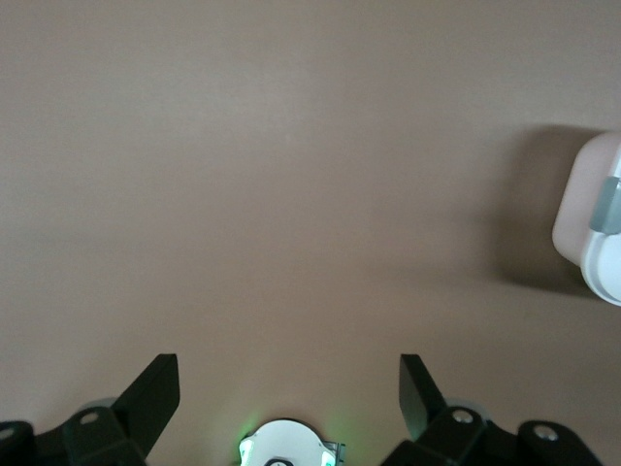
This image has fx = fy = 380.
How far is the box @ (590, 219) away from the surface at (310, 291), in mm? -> 428 mm
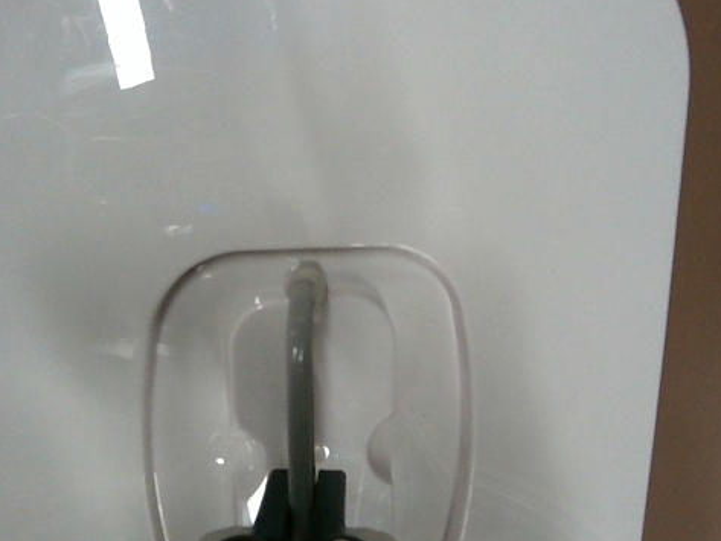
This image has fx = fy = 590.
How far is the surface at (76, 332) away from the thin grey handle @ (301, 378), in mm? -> 80 mm
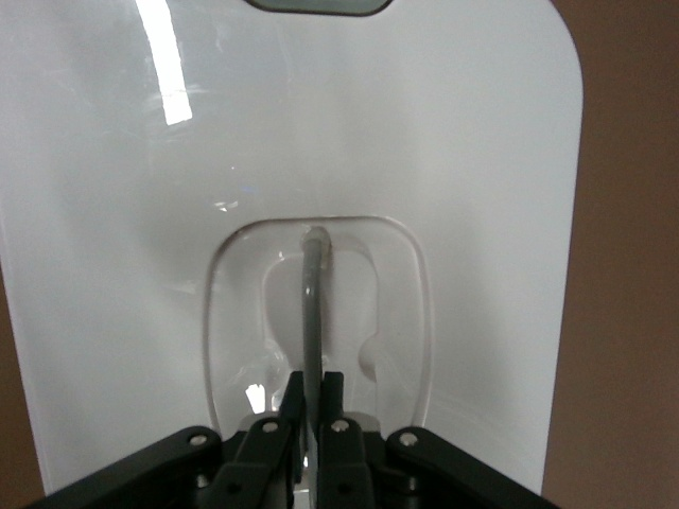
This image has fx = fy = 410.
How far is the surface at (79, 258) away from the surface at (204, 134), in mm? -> 77 mm
